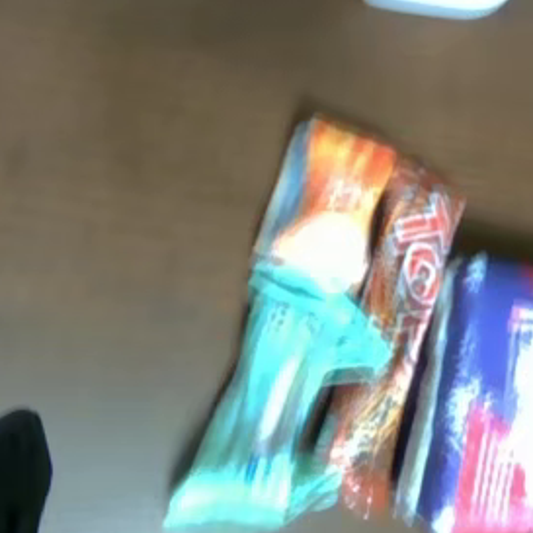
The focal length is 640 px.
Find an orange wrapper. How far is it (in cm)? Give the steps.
Location: (426, 205)
Edges: (347, 506), (429, 174)
Size in the image = √((429 - 347)² + (506 - 174)²) = 342 px
Actual size ≈ 18.8 cm
Depth = focal length × actual size / size in the image = 640 × 18.8 / 342 = 35.2 cm
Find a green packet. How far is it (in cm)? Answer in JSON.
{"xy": [256, 483], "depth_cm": 28.3}
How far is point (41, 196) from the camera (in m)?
0.299
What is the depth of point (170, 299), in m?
0.316
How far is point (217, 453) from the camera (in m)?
0.290
